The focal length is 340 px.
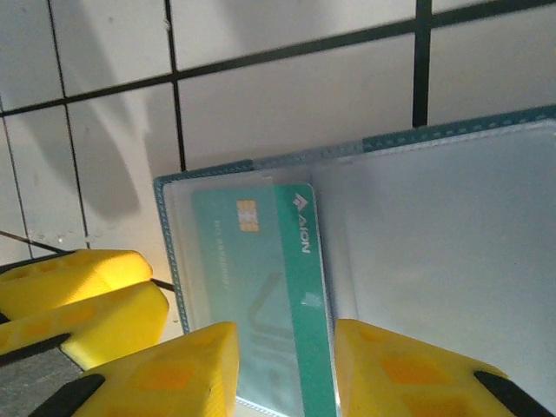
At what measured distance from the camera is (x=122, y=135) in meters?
0.175

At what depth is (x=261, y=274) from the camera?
0.422ft

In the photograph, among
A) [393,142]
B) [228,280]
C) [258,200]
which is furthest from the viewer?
[228,280]

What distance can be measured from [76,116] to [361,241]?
0.590ft

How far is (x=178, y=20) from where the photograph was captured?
0.138m

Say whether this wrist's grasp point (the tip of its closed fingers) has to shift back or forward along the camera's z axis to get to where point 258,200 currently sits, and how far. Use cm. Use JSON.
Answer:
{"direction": "forward", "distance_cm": 2.8}

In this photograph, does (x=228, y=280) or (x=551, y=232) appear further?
(x=228, y=280)

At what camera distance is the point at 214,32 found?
0.128 m

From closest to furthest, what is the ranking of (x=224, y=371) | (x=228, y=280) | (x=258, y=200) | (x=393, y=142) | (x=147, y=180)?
1. (x=224, y=371)
2. (x=393, y=142)
3. (x=258, y=200)
4. (x=228, y=280)
5. (x=147, y=180)

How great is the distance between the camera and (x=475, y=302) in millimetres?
95

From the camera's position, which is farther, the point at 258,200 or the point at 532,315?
the point at 258,200

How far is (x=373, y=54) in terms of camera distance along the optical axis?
0.098 meters

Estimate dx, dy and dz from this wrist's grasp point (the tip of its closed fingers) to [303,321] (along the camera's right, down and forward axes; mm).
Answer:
(7, 4, 27)

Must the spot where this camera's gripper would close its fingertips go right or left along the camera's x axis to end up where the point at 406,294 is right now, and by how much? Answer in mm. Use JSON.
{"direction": "right", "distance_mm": 38}

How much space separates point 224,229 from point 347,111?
0.065 meters

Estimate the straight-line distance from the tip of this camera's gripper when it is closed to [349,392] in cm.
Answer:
2.3

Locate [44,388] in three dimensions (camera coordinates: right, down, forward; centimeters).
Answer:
(-6.8, 5.1, 9.9)

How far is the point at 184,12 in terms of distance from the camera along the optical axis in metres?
0.135

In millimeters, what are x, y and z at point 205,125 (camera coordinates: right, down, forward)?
(-30, -35, 140)

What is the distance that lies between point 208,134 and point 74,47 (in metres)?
0.110

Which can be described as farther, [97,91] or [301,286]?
[97,91]

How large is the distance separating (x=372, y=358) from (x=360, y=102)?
0.071m

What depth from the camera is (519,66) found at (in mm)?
79

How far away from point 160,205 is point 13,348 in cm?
7.9

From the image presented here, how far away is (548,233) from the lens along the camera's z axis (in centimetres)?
8.2

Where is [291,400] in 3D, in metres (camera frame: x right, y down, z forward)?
(0.005, 0.075, 0.136)

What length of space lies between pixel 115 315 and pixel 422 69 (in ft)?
0.397
